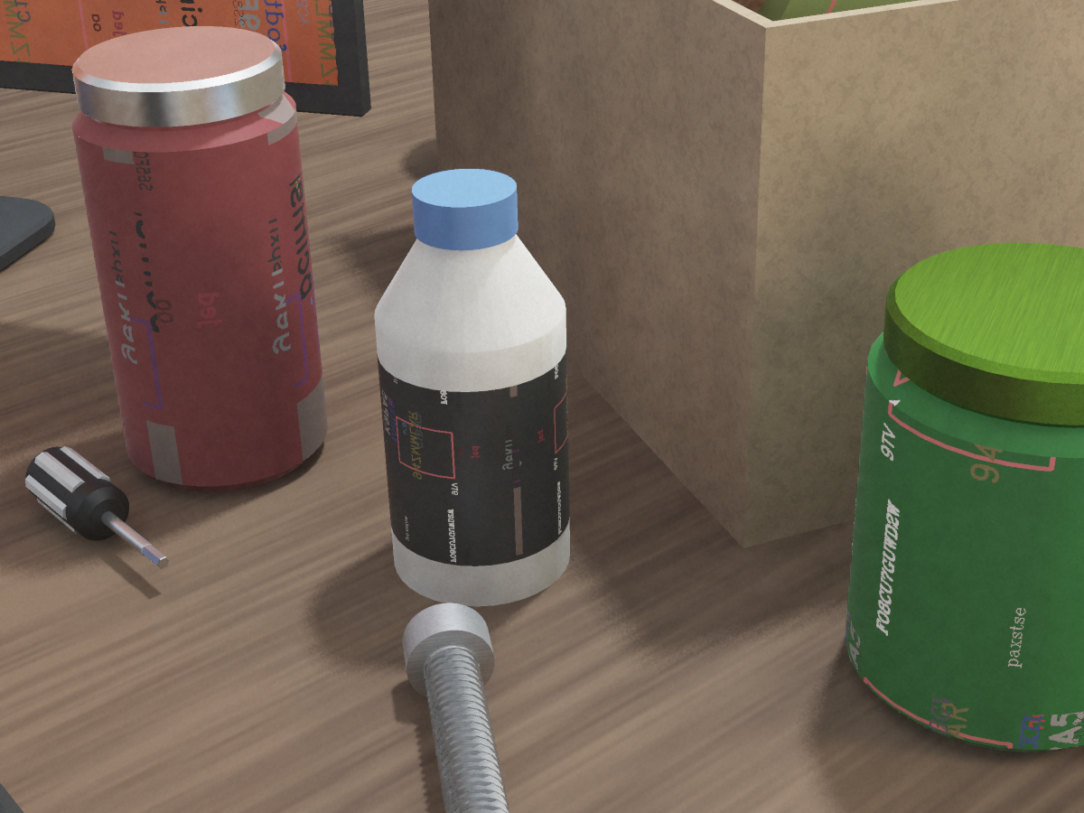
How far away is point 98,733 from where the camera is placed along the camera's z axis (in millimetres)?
455

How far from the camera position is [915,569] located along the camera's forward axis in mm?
423

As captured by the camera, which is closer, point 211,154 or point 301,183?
point 211,154

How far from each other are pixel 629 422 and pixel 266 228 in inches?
6.09

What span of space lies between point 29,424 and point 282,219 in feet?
0.49

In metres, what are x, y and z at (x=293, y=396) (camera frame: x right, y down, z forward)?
(-0.085, -0.004, 0.557)

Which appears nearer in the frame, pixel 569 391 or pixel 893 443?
pixel 893 443

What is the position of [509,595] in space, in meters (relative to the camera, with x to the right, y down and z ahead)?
(-0.010, 0.058, 0.503)

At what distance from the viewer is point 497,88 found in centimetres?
66.0

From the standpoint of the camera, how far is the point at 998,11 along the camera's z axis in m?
0.47

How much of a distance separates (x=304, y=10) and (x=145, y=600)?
0.744ft

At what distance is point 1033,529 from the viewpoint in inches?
15.72

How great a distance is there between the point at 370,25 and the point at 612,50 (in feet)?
1.82

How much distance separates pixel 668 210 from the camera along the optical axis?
0.53 m

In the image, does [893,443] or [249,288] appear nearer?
[893,443]

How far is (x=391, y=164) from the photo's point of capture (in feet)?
2.77

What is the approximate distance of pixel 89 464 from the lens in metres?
0.55
